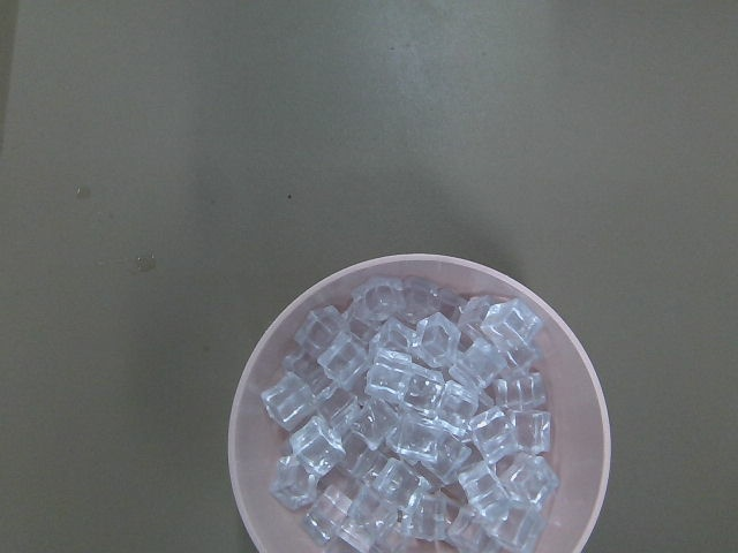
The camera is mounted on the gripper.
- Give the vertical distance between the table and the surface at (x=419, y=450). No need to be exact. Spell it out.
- Eight centimetres
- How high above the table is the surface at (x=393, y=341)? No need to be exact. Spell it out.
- Six centimetres
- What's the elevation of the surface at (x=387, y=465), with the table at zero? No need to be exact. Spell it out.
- Six centimetres
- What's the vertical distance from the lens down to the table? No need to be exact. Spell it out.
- Thirty-eight centimetres
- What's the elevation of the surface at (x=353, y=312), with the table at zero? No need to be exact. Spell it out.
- Five centimetres
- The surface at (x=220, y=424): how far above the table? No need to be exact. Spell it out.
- Zero centimetres
